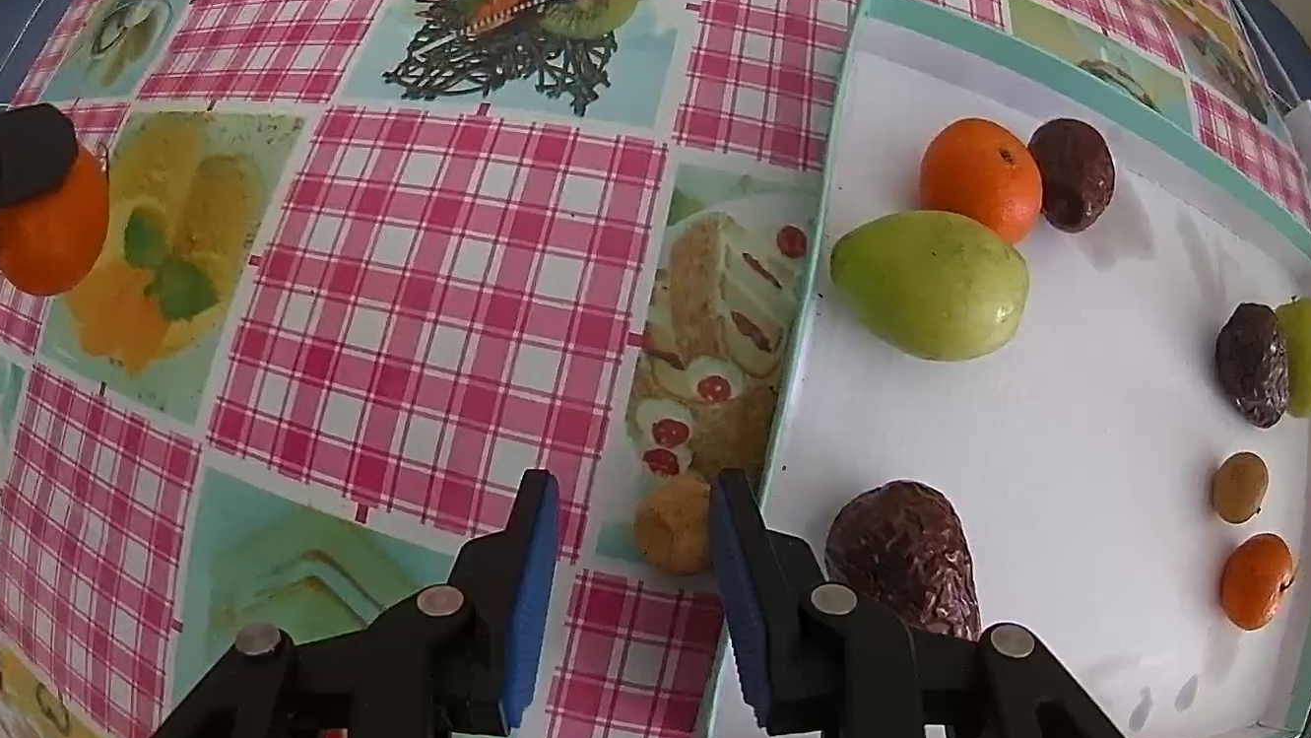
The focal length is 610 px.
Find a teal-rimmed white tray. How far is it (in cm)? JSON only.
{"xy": [867, 12], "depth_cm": 16.3}
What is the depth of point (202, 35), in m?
0.20
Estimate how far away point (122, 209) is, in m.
0.17
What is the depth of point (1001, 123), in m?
0.17
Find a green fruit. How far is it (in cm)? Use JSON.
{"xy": [931, 287], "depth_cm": 12.5}
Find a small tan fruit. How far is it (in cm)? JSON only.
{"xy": [674, 524], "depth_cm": 12.4}
